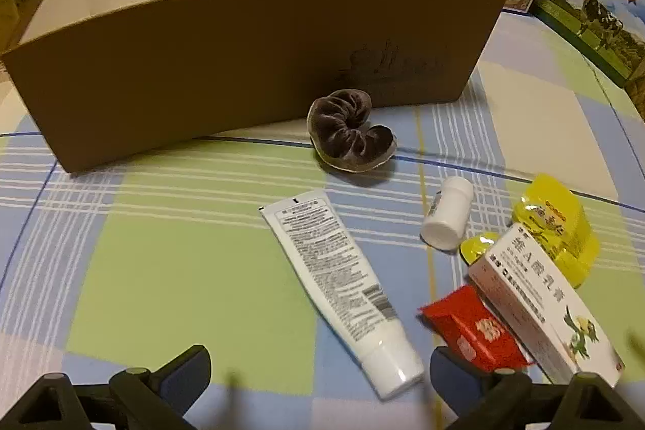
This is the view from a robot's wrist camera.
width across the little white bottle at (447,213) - 26 millimeters
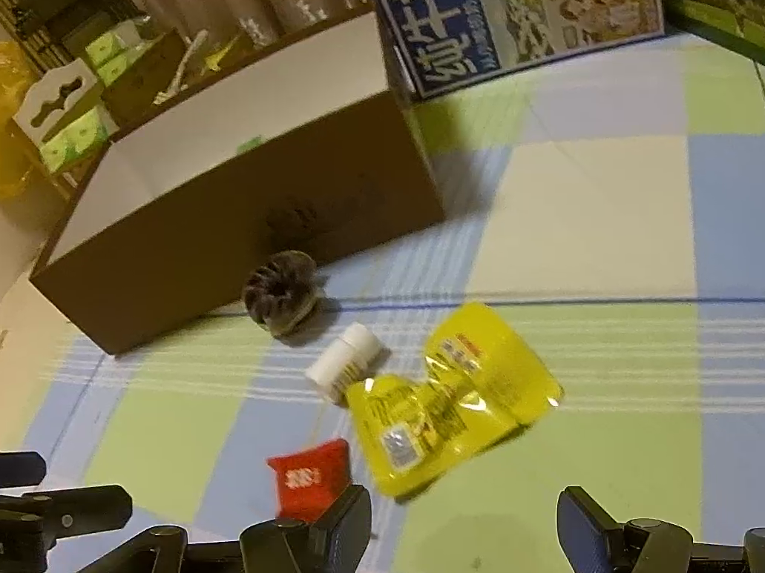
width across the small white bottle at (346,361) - 31 millimeters
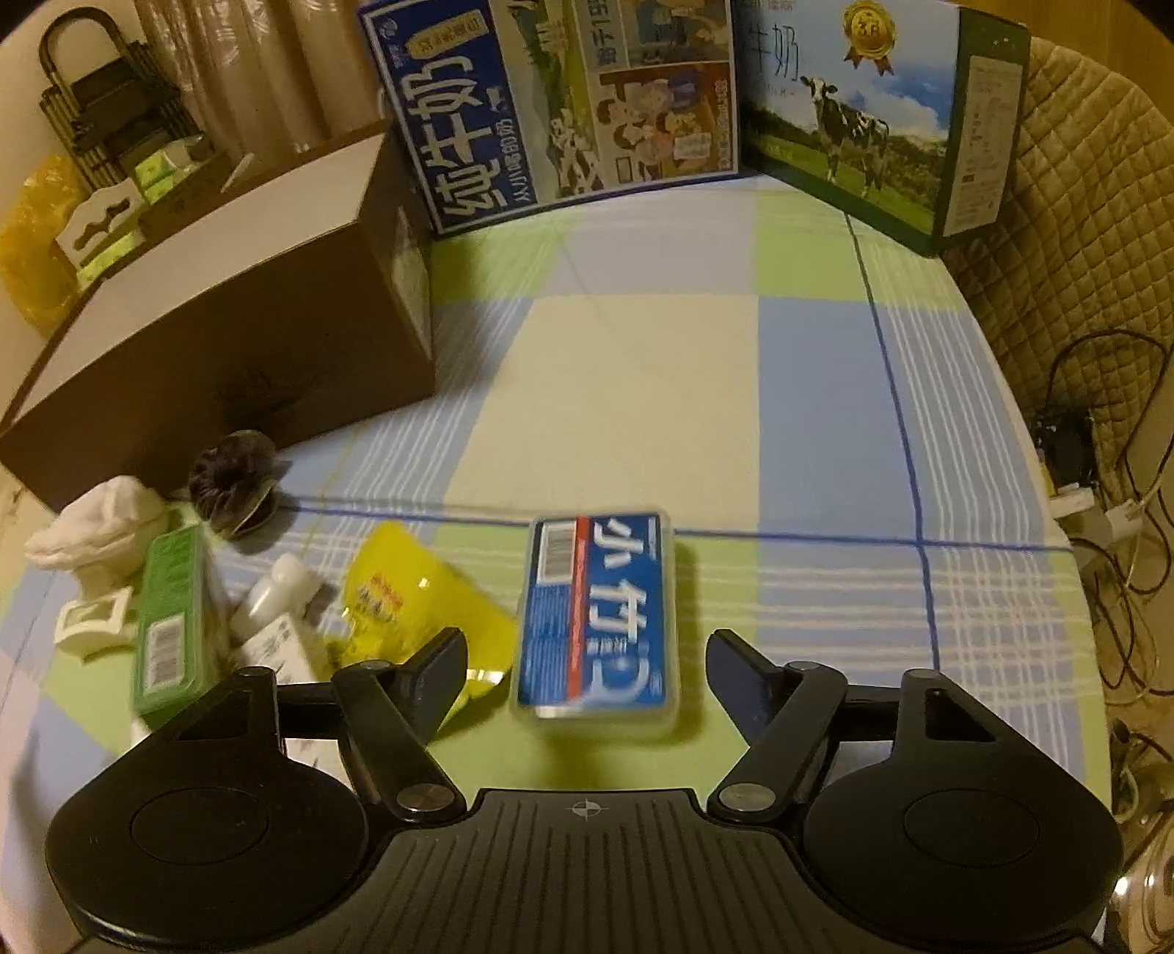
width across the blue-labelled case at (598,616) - 52 millimeters
